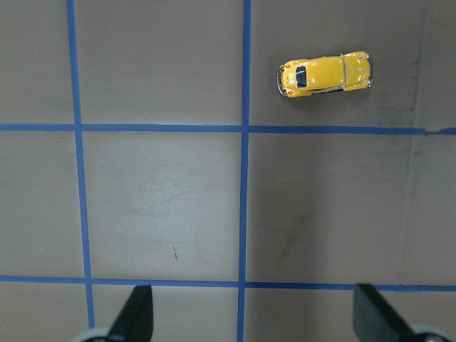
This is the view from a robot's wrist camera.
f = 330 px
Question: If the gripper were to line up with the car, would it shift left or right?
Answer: Right

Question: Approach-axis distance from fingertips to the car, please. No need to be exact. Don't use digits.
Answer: Twenty-eight centimetres

